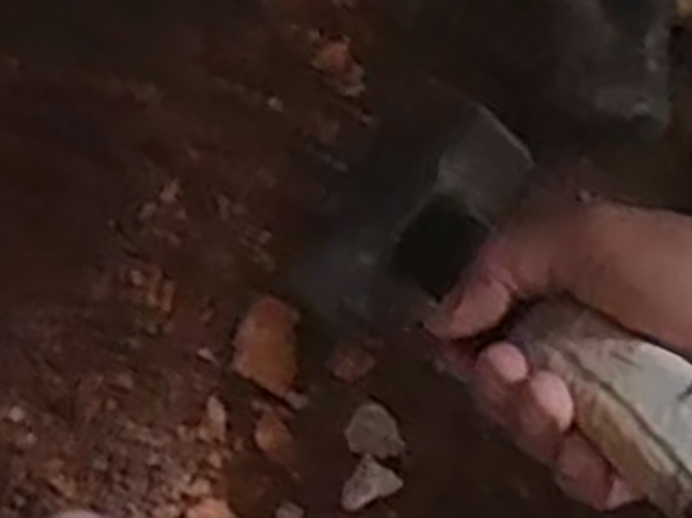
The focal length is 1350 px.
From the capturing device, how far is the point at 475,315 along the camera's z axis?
0.45 metres

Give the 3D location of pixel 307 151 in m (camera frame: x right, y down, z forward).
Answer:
(-0.016, -0.045, 0.559)

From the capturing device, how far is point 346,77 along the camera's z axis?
564 mm

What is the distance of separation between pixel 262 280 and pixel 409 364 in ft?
0.22

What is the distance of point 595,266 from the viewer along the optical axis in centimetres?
42.3

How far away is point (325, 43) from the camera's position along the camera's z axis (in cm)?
56.5

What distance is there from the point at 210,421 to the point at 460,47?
0.19 m

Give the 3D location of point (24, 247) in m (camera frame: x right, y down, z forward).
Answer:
(-0.128, -0.005, 0.537)

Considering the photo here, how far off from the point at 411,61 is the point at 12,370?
207mm

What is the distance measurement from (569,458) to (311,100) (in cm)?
20.6

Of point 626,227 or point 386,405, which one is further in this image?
point 386,405

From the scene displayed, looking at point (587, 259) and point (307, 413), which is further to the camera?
point (307, 413)

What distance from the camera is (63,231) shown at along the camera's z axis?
53.8 cm

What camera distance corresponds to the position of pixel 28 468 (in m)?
0.52

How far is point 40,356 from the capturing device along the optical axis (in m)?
0.53

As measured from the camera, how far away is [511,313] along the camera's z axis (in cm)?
44.4

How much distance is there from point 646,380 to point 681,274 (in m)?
0.03

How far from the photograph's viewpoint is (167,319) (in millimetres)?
533

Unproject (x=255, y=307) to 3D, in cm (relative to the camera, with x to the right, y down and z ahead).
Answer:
(-3.6, 1.9, 53.1)

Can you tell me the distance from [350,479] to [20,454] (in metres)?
0.13

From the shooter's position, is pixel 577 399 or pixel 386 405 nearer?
pixel 577 399
